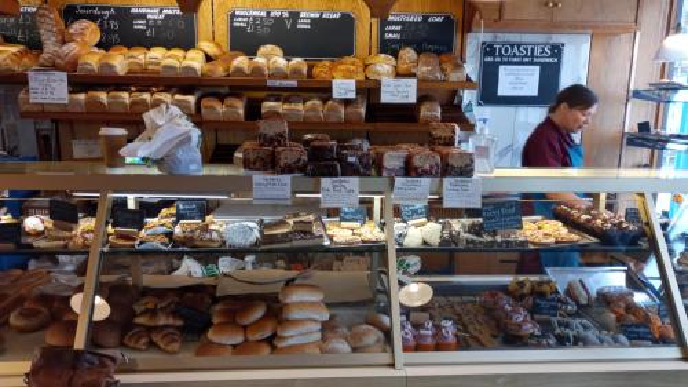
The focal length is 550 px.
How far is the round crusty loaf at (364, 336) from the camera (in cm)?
189.6
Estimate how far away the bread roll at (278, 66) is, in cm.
369.7
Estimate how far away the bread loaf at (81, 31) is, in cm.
374.4
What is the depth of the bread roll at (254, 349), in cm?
184.0
